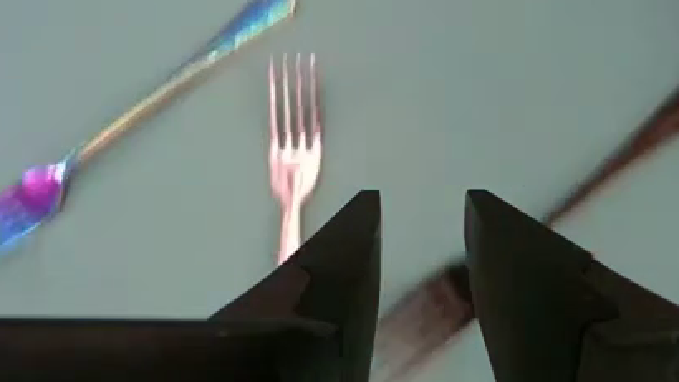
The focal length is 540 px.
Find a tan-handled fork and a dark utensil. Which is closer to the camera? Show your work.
Tan-handled fork: at (293, 156), depth ≈ 24.6 cm
Dark utensil: at (429, 316), depth ≈ 22.3 cm
Depths: 22.3 < 24.6
Answer: dark utensil
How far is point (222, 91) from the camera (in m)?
0.26
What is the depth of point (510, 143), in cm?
24.3
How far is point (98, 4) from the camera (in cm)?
27.6
